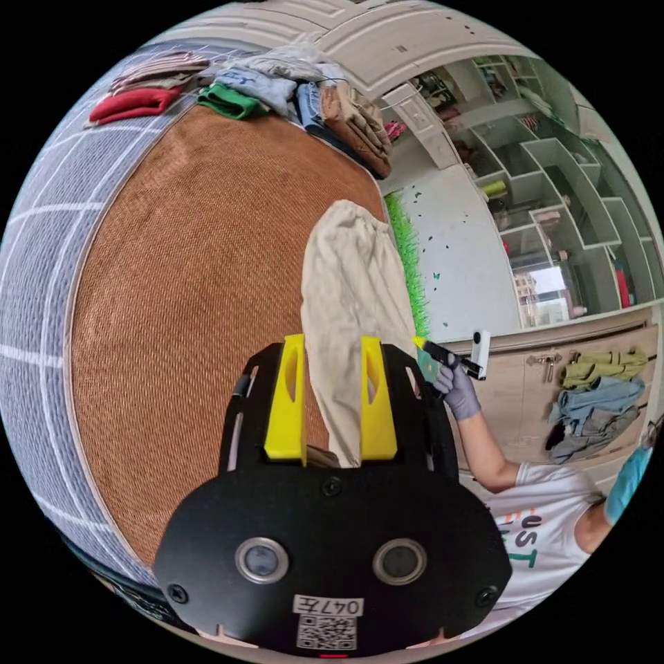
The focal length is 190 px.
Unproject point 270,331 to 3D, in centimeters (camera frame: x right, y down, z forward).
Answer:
(-10.1, -0.8, 29.6)

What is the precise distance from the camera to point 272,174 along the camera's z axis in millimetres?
339

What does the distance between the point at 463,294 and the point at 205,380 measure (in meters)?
1.658

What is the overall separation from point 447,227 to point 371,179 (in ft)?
3.647

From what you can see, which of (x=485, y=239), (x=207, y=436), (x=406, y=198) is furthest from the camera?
(x=406, y=198)

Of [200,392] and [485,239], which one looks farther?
[485,239]

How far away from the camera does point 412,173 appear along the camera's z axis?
1.479 meters

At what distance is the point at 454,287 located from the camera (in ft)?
4.485

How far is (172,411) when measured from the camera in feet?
0.600

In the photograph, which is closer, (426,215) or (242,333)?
(242,333)

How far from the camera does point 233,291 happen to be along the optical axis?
0.869 feet

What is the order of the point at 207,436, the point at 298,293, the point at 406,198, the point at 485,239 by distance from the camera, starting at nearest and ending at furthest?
the point at 207,436
the point at 298,293
the point at 485,239
the point at 406,198

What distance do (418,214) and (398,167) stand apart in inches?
26.86

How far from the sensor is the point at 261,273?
300mm

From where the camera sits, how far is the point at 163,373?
0.603 feet

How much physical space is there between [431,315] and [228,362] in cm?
161.4

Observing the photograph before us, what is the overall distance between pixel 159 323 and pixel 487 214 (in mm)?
1972

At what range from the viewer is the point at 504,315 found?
1094mm

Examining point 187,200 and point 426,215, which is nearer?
point 187,200

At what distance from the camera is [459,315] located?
1349mm

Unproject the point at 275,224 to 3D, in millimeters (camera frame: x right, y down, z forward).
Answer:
(-113, -217, 330)

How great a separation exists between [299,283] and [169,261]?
0.221m

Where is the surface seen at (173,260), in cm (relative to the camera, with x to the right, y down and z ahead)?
(-22.6, -10.7, 20.4)
